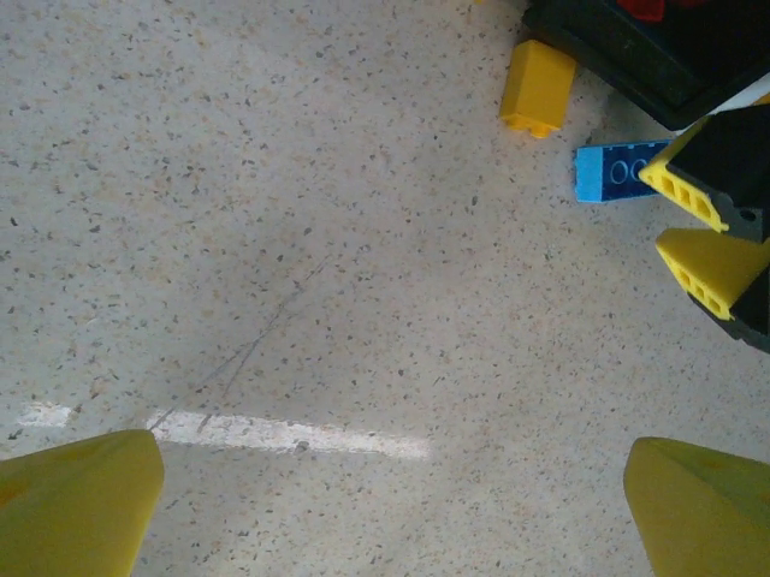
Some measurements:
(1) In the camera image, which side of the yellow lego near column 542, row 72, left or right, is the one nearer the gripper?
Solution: left
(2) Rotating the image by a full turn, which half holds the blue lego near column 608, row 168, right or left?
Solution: right
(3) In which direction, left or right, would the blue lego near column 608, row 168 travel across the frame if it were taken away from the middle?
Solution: right
